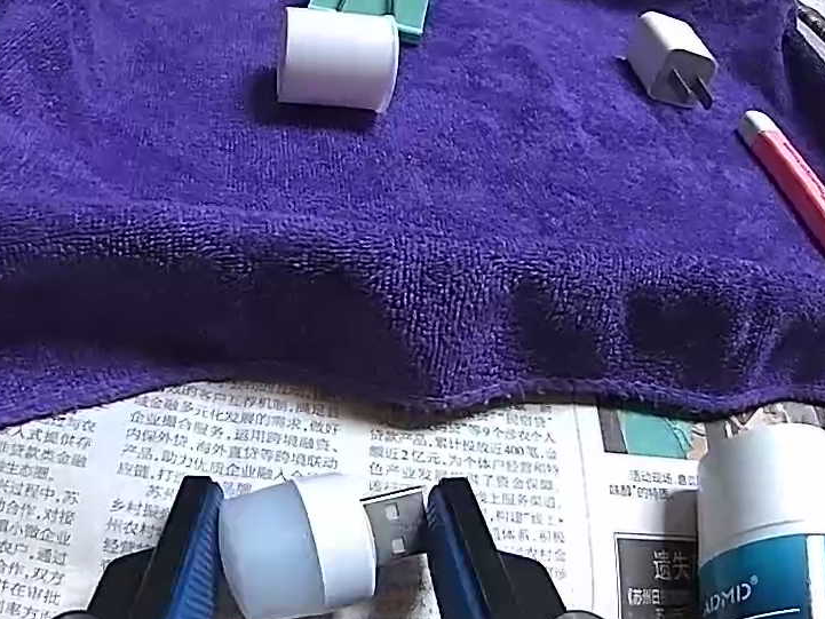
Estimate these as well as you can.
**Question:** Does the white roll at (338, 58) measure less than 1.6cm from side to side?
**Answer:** Nope

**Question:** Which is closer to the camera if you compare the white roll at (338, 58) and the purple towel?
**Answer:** The purple towel sits closer.

